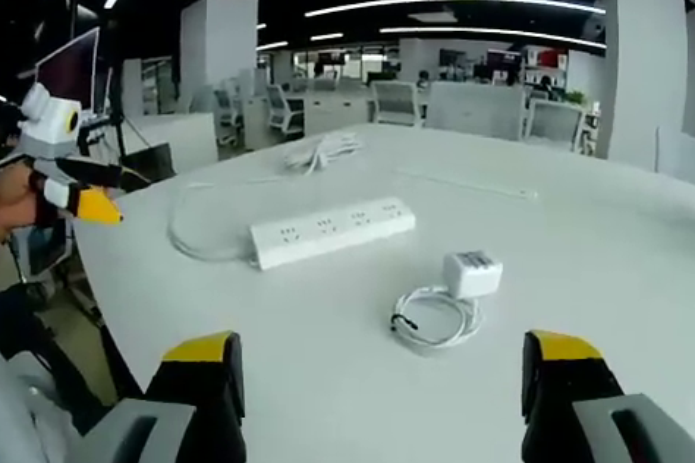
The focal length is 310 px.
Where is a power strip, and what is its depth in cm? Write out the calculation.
Pixel: (332, 232)
Edges: (329, 211), (338, 250)
Apparent size = √((338 − 329)² + (250 − 211)²) = 40 px
Physical size ≈ 5.0 cm
Depth = focal length × physical size / apparent size = 310 × 5.0 / 40 = 38.8 cm
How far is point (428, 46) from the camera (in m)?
4.92
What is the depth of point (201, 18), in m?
3.66
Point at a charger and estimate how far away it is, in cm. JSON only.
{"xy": [472, 273], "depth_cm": 26.2}
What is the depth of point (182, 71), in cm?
418.7
